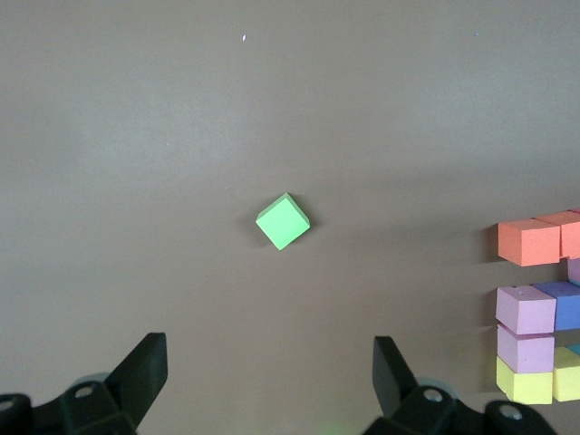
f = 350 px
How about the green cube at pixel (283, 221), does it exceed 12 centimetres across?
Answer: no
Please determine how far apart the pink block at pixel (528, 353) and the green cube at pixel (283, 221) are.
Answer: around 46.5 centimetres
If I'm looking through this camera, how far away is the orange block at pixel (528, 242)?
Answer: around 54.0 centimetres
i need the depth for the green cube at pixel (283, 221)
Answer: around 54.0 centimetres
